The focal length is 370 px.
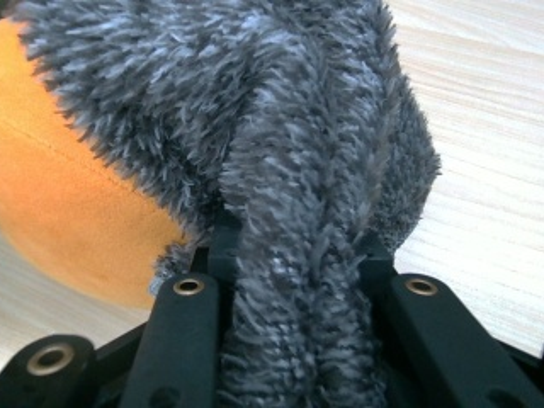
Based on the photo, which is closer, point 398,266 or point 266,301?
point 266,301

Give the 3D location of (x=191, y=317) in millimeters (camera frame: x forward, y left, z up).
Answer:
(62, 14, -19)

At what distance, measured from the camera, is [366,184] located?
0.261 feet

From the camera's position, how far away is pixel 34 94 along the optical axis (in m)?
0.103

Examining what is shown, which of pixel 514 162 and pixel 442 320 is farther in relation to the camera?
pixel 514 162

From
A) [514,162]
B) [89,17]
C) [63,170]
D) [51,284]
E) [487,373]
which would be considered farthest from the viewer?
[514,162]

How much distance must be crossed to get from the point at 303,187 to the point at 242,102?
2.3cm

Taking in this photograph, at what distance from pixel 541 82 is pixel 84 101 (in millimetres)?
285

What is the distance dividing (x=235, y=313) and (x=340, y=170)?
3.6cm

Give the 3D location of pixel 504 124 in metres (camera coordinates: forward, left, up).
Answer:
(0.235, -0.144, 0.049)

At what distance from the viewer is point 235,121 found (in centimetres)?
7.9

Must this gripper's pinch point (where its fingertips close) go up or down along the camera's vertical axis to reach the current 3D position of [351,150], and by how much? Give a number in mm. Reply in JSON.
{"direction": "up", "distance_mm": 18}

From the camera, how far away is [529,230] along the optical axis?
202 millimetres

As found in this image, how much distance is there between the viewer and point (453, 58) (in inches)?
10.39

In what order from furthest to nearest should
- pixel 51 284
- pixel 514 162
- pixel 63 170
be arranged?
pixel 514 162 → pixel 51 284 → pixel 63 170

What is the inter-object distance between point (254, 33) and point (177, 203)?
0.041 m

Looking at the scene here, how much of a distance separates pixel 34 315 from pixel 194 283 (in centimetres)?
16.1

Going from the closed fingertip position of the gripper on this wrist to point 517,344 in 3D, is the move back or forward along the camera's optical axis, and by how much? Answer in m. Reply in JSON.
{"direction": "forward", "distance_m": 0.063}

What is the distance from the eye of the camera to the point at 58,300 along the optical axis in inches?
7.41

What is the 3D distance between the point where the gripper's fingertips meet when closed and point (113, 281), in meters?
0.056

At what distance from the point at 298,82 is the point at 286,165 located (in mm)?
17

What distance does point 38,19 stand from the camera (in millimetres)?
71

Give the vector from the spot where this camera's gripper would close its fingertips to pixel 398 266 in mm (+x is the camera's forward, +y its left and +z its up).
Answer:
(81, -62, -26)

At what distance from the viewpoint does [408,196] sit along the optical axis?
0.355 feet

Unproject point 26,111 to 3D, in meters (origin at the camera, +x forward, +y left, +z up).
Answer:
(0.104, 0.072, 0.027)

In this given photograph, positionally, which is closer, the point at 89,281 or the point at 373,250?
the point at 373,250

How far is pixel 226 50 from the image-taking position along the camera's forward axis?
0.073m
